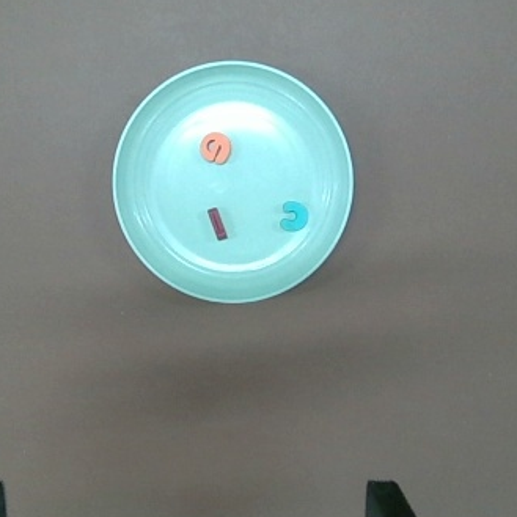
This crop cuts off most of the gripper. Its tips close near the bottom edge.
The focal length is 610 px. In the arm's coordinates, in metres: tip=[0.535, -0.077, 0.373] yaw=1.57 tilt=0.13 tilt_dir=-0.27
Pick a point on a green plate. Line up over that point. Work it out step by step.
Green plate: pixel (238, 227)
Where the gripper would land: (229, 245)
Error right in the image ≈ 0.007 m
Error up in the image ≈ 0.015 m
Image right, in the arm's axes = (cos(yaw), sin(yaw)) = (cos(1.57), sin(1.57)) = (0.001, 1.000)
Image up, in the arm's axes = (-sin(yaw), cos(yaw)) = (-1.000, 0.001)
Move = error right * image right + error up * image up = 0.007 * (0.001, 1.000) + 0.015 * (-1.000, 0.001) = (-0.015, 0.007) m
New position = tip + move = (0.535, -0.077) + (-0.015, 0.007) = (0.520, -0.070) m
Length of the move = sqrt((-0.015)^2 + 0.007^2) = 0.017 m
Lined up already (within 0.02 m)? 0.017 < 0.02, so yes
